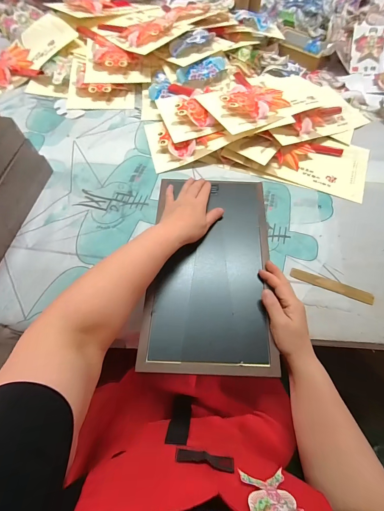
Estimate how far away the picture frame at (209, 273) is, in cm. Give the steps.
Edges: (211, 181), (209, 375)
Physical size ≈ 32.3 cm
Size in pixels = √((211 − 209)² + (375 − 181)²) = 194 px
Focal length ≈ 260 px
Depth = focal length × physical size ÷ size in pixels = 260 × 32.3 ÷ 194 = 43.3 cm
